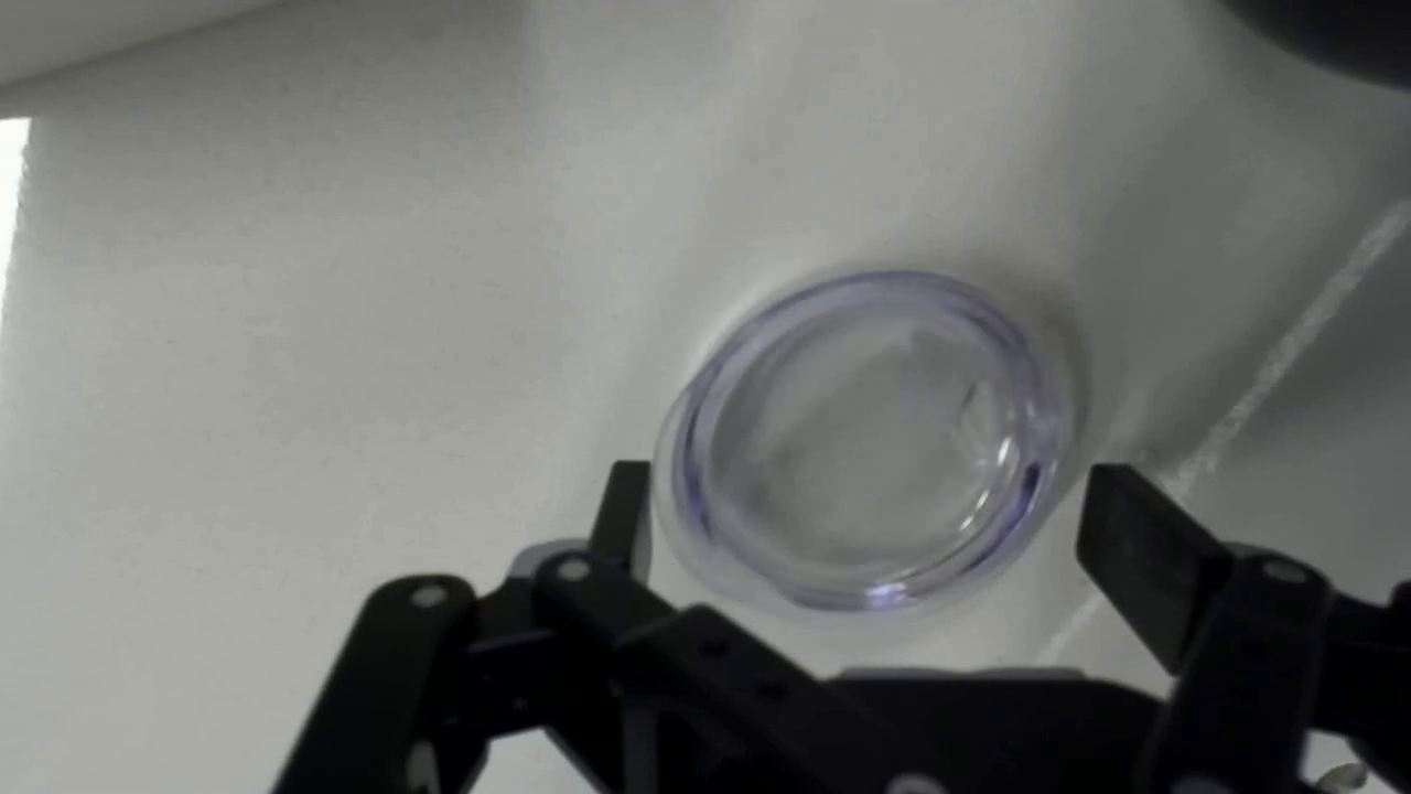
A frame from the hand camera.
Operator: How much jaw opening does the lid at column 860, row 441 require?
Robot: Something like 9 centimetres.
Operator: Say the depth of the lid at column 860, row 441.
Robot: Maybe 18 centimetres.
